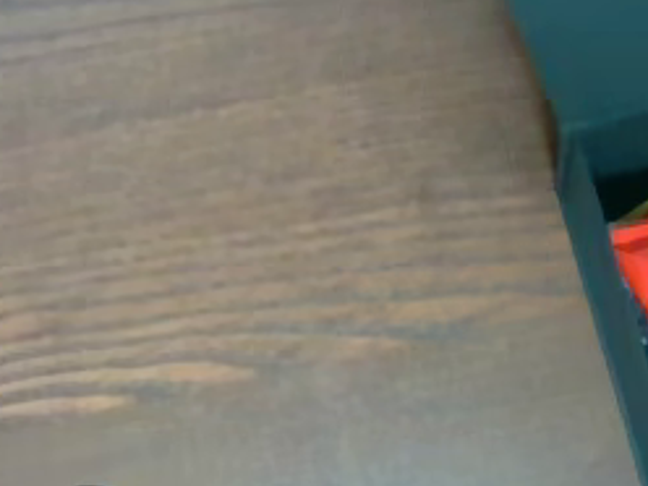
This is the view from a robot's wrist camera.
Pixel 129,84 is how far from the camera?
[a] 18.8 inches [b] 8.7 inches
[a]
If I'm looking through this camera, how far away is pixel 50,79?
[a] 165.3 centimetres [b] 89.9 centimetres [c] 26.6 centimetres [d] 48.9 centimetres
[d]
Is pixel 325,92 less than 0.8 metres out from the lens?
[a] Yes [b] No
[a]
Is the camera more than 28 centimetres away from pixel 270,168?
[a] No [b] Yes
[b]
